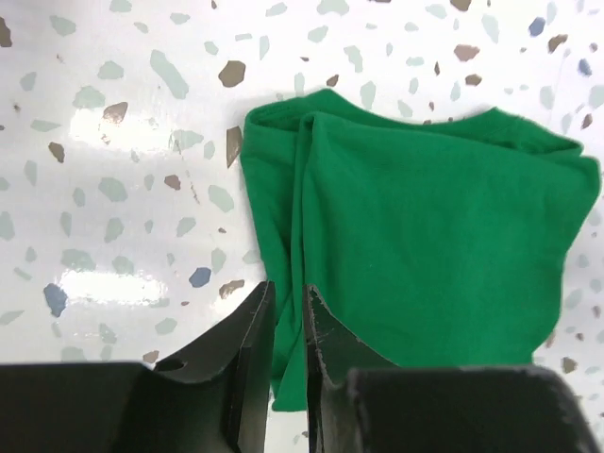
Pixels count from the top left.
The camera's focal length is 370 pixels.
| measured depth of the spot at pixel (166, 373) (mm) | 64 |
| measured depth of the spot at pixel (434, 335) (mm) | 264 |
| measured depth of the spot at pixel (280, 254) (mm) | 240 |
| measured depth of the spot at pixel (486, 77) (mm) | 278 |
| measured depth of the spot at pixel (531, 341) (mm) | 287 |
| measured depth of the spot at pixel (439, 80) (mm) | 269 |
